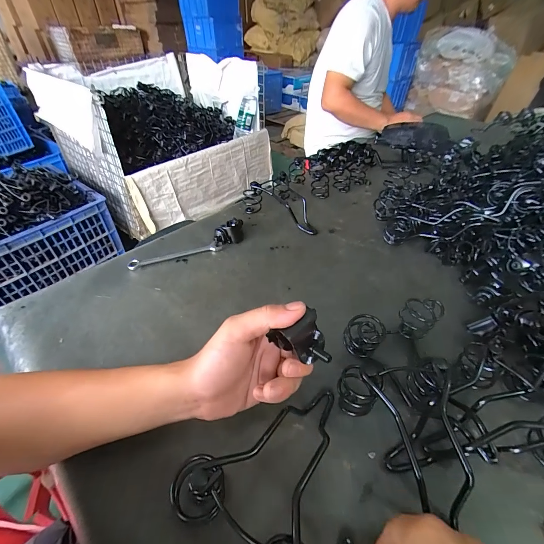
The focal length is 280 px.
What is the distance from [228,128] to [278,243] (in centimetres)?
149.2

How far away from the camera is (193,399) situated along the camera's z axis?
241 mm

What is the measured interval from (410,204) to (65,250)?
4.408ft

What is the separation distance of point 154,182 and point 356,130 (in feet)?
3.035

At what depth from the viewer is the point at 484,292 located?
1.431 ft

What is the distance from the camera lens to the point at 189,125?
153.4 cm

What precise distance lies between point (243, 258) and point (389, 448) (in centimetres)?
35.9

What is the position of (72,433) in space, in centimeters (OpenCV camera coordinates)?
(-17.8, 14.4, 25.1)

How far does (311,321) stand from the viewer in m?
0.246

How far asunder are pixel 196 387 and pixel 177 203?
1.378m

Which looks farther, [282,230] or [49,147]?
[49,147]

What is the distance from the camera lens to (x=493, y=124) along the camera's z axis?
1.011 metres

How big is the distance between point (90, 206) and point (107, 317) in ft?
3.409

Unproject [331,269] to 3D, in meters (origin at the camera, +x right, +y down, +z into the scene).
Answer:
(0.106, -0.004, 0.505)

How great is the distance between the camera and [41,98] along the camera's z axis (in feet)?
4.428

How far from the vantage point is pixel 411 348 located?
386mm

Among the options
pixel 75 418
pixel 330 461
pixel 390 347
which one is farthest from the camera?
pixel 390 347

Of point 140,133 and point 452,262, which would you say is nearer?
point 452,262

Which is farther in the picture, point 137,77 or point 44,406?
point 137,77

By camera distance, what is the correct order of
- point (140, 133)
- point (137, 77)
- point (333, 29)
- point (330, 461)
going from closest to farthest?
point (330, 461), point (333, 29), point (140, 133), point (137, 77)

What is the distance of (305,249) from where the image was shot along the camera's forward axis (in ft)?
1.794

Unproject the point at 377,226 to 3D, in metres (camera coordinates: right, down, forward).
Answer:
(0.220, -0.094, 0.589)

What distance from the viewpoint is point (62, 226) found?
1.157 meters
